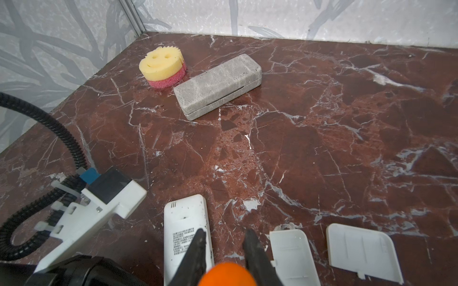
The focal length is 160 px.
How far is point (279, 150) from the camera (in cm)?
23.7
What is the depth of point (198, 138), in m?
0.28
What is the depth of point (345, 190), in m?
0.20
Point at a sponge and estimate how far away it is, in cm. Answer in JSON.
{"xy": [163, 66], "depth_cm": 35.0}
